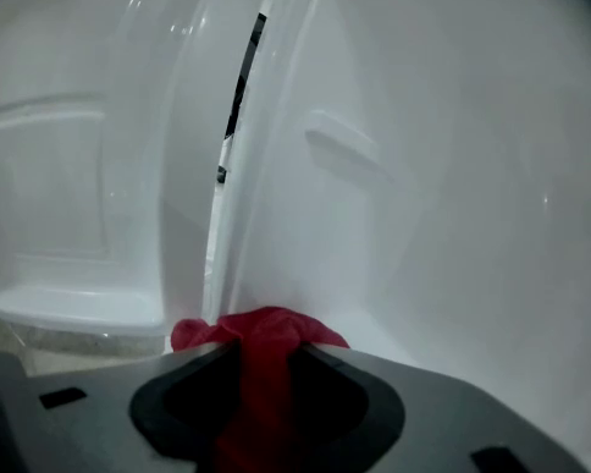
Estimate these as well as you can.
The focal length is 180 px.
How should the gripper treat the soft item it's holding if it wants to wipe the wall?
Keep a firm grip on the bunched fabric and press it lightly against the wall so the hard fingers don't scratch the glossy finish.
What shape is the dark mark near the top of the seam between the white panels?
A long, thin, slanted strip
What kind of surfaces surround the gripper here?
It is surrounded by smooth, glossy white molded panels, like the inside of an appliance or a bath fixture.
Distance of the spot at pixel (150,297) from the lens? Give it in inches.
Approximately 4.6 inches.
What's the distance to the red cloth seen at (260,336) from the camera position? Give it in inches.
Approximately 3.5 inches.
